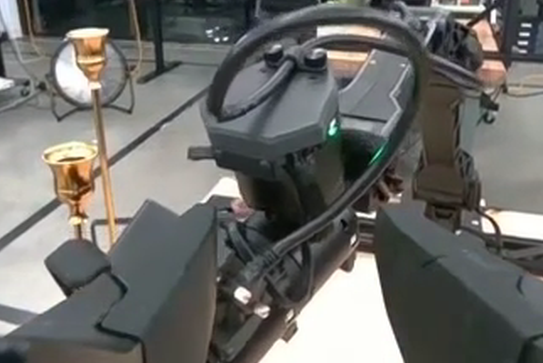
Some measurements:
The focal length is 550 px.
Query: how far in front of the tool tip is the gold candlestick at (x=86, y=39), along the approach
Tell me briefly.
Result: Estimated 33.0 cm.
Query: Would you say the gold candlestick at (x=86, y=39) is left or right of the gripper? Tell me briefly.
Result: Left!
